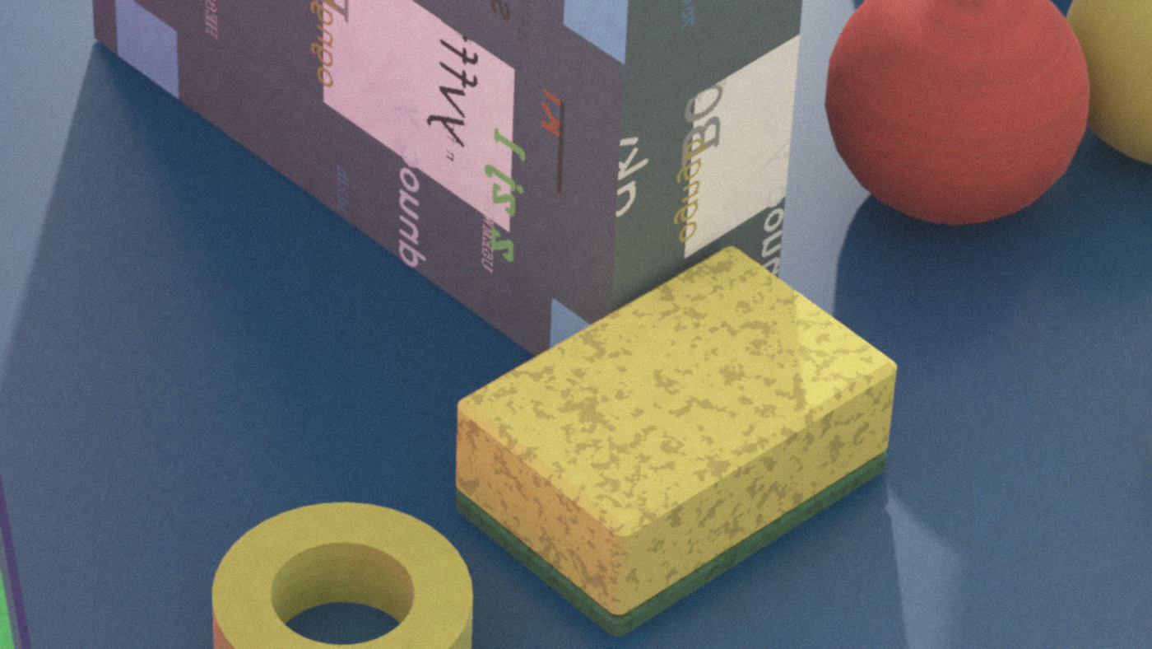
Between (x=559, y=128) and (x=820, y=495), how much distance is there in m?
0.105

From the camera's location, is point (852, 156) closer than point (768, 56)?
No

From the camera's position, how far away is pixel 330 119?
104.9cm

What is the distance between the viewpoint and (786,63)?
3.269 feet

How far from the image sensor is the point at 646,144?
0.971 metres

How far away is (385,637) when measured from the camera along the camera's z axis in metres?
0.932

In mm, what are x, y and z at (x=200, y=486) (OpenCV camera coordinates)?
(-88, 38, 993)

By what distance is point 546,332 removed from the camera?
1021mm

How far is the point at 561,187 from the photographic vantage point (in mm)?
988

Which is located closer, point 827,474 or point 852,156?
point 827,474

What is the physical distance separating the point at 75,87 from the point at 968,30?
23.5 centimetres

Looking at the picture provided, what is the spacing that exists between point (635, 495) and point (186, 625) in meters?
0.106

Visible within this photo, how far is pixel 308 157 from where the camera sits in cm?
106.5

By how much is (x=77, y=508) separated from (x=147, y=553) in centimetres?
2.2

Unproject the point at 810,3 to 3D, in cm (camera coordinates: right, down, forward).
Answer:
(6.3, -8.6, 114.0)

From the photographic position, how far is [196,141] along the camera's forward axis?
1.087 meters

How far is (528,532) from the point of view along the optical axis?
96.7cm

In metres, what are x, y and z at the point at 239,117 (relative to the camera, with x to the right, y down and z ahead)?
(-0.086, -0.053, 1.081)

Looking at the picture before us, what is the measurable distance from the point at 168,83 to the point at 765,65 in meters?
0.185
